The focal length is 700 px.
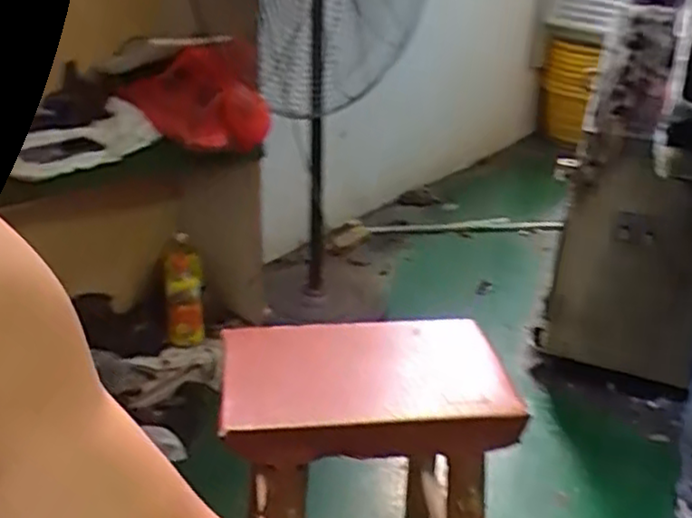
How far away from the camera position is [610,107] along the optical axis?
148.5cm

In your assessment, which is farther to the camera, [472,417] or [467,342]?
[467,342]

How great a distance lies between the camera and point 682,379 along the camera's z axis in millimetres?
1620

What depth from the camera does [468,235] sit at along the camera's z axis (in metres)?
2.78

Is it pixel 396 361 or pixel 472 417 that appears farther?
pixel 396 361

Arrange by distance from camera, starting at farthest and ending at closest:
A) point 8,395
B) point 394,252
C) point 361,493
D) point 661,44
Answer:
1. point 394,252
2. point 661,44
3. point 361,493
4. point 8,395

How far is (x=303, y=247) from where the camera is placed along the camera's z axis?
2401 millimetres

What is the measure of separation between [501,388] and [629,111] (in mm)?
911

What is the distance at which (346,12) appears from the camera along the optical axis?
1.66 metres

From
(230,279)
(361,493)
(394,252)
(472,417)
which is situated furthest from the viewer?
(394,252)

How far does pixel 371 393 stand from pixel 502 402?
6.28 inches

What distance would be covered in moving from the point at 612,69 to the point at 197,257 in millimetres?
1135

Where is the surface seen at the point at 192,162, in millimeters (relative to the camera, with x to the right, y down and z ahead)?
(-404, -254, 1847)

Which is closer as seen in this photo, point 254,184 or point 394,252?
point 254,184

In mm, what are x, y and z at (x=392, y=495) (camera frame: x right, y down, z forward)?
(93, 474, 1402)

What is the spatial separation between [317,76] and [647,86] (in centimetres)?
78.8

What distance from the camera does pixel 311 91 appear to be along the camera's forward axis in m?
1.81

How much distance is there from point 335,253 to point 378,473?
1.17m

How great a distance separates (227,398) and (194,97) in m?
0.83

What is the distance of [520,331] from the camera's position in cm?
197.1

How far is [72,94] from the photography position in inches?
62.54

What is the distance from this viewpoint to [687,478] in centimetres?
124.7

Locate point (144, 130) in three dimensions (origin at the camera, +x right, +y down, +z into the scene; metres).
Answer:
(-0.429, -0.273, 1.491)
